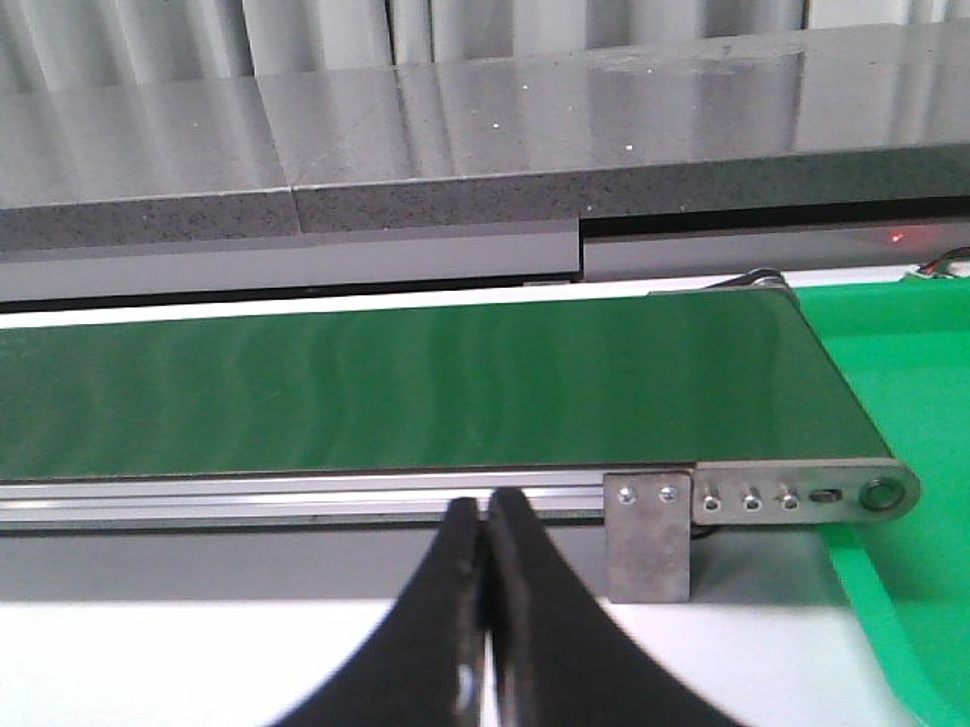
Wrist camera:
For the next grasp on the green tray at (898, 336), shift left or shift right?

Right.

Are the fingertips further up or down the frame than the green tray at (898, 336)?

Down.

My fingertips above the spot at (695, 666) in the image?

Yes.

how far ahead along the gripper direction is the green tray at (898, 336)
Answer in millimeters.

337 mm.

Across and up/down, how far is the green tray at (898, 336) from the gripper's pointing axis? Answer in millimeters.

258 mm right; 87 mm down.

